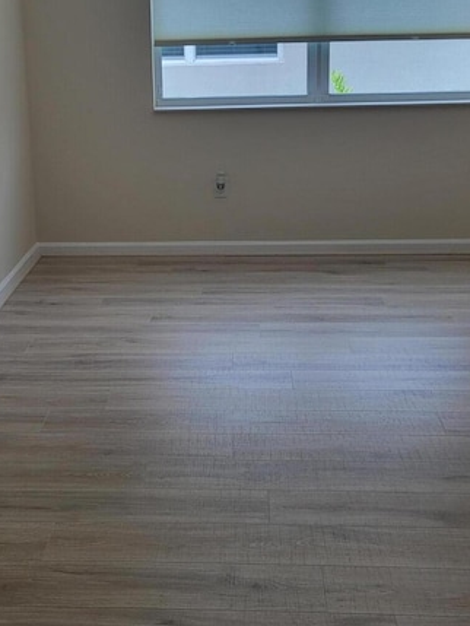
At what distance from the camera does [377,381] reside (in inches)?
136

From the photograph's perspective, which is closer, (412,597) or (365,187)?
(412,597)

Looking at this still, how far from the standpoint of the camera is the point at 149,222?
5.09 meters

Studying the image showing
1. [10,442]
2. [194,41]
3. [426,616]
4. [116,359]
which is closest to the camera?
[426,616]

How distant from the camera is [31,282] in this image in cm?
471

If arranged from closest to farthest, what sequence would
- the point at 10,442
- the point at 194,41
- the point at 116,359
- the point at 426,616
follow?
the point at 426,616 → the point at 10,442 → the point at 116,359 → the point at 194,41

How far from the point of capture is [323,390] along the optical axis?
3.39 metres

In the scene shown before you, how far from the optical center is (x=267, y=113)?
4880 millimetres

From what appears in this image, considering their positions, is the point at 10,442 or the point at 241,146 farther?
the point at 241,146

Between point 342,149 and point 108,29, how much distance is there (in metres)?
1.45

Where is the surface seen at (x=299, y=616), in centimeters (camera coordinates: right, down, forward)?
(15, 72, 220)

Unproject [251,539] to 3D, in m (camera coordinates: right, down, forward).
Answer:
(0.04, 0.62, 2.50)

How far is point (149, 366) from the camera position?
142 inches

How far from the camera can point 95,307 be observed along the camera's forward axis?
14.2ft

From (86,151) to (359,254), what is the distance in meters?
1.66

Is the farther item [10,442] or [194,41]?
[194,41]

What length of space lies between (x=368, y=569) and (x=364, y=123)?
3.06 meters

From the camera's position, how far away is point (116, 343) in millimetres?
3854

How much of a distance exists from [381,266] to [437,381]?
1532mm

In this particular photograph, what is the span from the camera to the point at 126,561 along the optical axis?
2.40 metres

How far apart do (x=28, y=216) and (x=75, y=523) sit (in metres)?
2.72

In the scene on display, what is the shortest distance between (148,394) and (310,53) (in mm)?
2417

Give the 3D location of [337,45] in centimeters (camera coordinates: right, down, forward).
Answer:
(56, -146, 482)
